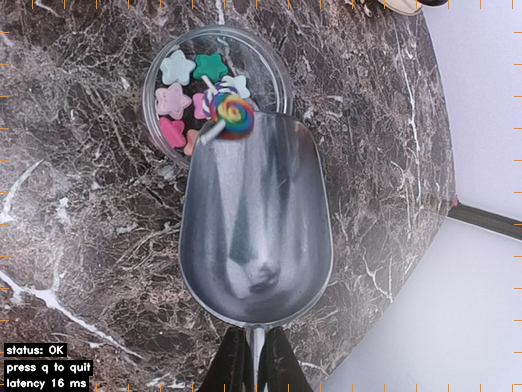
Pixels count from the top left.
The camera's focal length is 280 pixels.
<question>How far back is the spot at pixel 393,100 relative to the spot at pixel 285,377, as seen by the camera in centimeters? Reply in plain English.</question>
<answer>Around 25.3 cm, I think.</answer>
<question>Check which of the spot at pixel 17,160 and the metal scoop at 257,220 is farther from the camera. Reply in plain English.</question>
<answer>The more distant is the spot at pixel 17,160.</answer>
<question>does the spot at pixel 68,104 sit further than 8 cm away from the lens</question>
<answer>Yep.</answer>
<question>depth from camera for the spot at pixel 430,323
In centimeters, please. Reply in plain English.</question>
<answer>It's about 43.5 cm away.</answer>
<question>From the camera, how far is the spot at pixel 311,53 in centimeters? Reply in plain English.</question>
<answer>It's 23.3 cm away.</answer>
